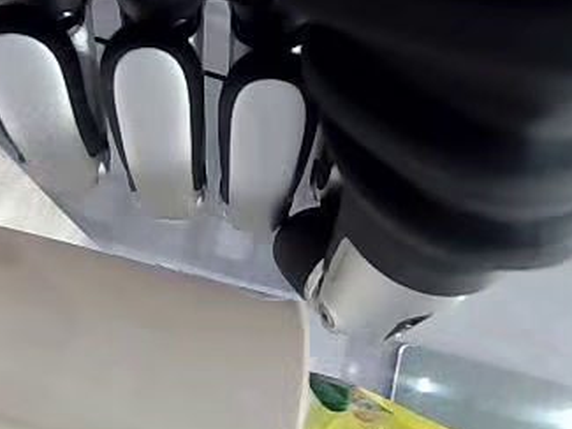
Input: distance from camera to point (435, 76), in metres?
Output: 0.062 metres
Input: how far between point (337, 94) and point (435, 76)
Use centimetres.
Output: 1.3 centimetres
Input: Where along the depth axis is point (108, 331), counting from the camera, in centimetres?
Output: 12.5 centimetres
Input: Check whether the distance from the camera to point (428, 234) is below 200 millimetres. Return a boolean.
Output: true
